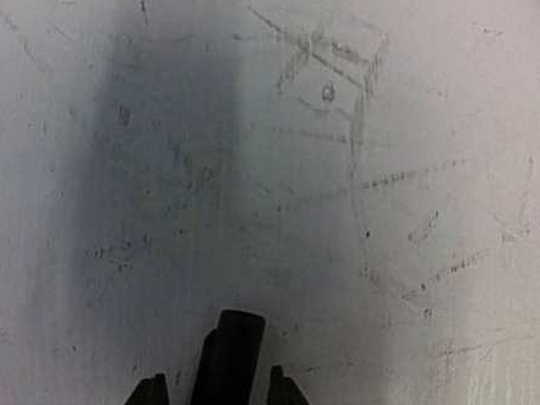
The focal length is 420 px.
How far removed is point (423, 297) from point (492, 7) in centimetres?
10.0

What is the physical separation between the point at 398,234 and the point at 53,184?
0.097m

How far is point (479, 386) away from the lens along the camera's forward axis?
10.3cm

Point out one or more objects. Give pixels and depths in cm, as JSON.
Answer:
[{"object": "black marker cap", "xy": [225, 392], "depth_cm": 9.5}]

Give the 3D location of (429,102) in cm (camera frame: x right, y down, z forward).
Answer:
(4.7, -2.9, 11.4)

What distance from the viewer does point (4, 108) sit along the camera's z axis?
0.110 metres

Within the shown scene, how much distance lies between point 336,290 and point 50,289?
7.7 centimetres

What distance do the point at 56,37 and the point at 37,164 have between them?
4.3 centimetres

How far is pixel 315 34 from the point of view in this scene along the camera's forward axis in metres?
0.116

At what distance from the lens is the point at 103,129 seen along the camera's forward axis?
0.110 metres

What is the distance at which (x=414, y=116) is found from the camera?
11.3cm

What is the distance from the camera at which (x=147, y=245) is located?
0.106 metres

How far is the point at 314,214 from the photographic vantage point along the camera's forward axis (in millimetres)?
108

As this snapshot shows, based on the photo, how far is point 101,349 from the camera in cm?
10.1

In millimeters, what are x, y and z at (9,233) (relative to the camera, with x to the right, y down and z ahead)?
(-75, 10, 104)
